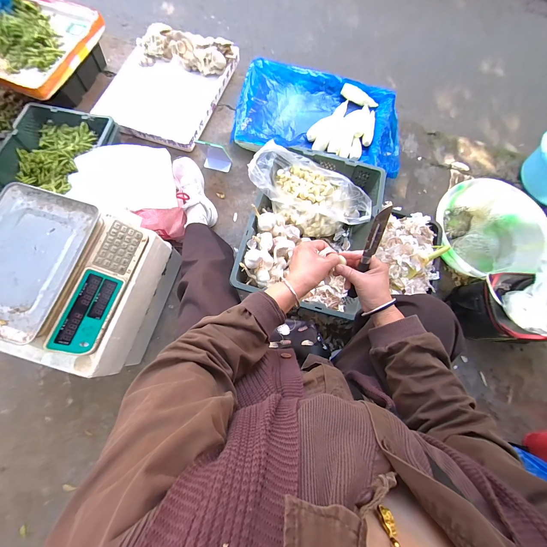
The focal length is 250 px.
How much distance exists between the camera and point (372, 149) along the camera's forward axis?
1.064 meters

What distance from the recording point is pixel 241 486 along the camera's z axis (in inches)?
6.38

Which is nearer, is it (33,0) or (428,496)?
(428,496)

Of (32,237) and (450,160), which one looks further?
(450,160)

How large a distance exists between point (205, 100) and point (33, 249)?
3.063ft

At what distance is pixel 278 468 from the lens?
18.4cm

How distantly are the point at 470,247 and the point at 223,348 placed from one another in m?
1.068

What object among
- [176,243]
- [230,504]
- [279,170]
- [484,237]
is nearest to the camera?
[230,504]

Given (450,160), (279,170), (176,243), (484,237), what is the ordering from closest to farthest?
(279,170) < (176,243) < (484,237) < (450,160)

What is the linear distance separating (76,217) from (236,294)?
0.420 meters

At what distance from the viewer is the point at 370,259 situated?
17.44 inches

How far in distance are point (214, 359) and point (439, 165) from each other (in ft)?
4.220

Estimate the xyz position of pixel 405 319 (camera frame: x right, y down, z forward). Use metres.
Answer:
(0.217, 0.076, 0.418)

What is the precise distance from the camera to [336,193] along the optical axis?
0.756 meters

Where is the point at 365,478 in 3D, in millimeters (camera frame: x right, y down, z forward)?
(71, 159, 197)

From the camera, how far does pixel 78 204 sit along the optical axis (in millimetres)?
600

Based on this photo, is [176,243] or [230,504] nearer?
[230,504]

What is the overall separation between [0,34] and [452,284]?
6.640ft

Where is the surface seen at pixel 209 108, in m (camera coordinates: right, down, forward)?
(-0.281, -0.724, 1.115)

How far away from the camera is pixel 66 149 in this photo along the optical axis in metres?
0.915

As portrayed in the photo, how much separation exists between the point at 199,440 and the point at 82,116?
4.106 feet

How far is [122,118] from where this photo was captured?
3.503 feet

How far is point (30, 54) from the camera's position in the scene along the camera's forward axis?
996mm
